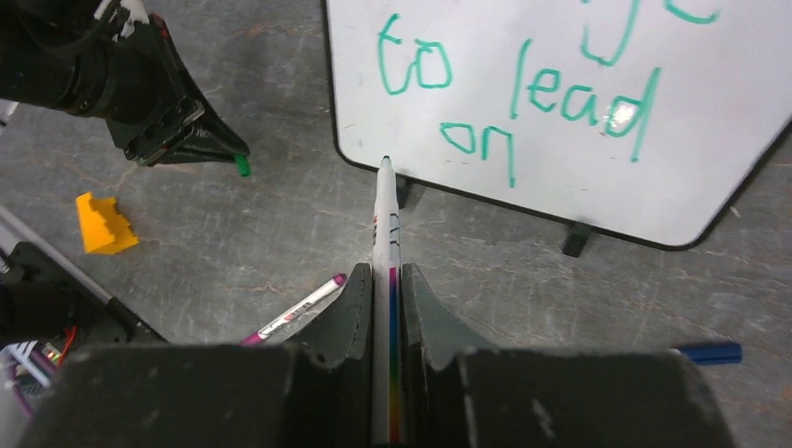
The camera sees the white marker @ (386, 382) at a depth of 10 centimeters.
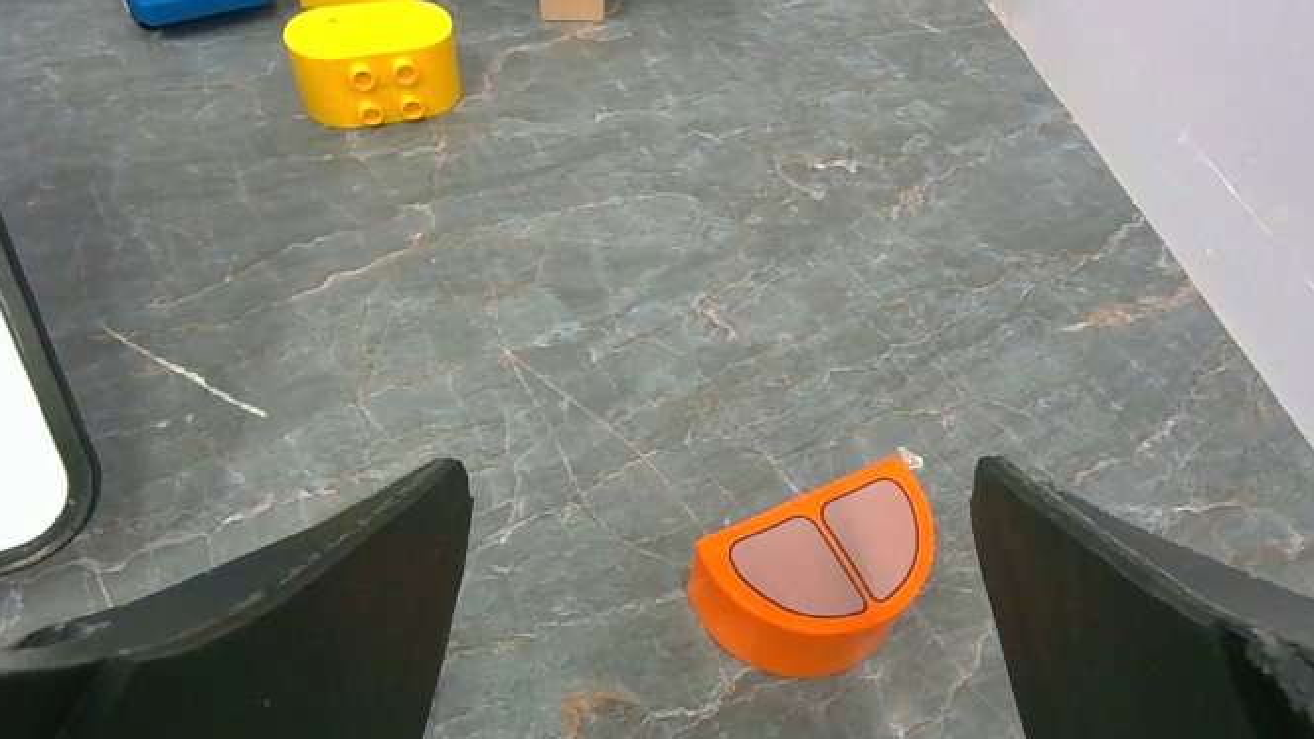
The camera sees the orange half-round block @ (807, 577) at a depth of 21 centimeters.
